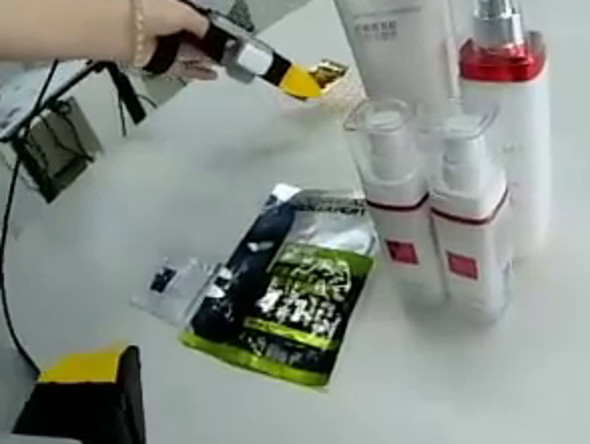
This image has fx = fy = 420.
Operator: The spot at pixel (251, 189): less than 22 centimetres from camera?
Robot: no
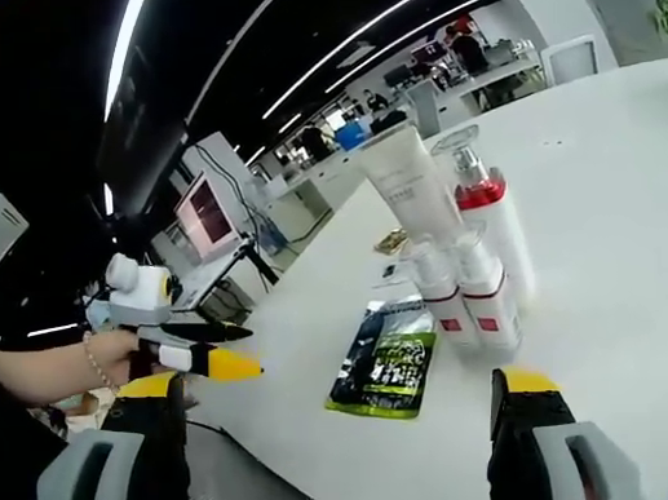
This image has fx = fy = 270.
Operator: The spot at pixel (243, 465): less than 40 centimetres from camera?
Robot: yes
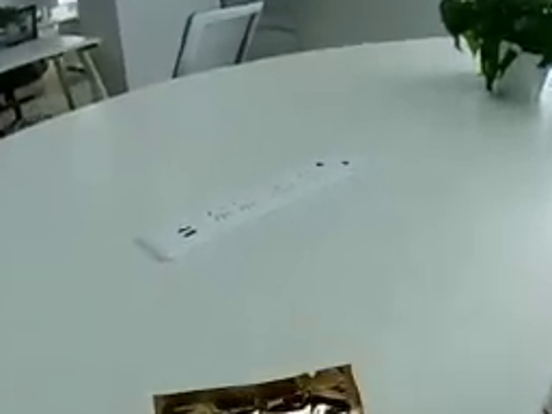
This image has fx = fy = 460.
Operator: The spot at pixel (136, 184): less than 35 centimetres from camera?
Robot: no
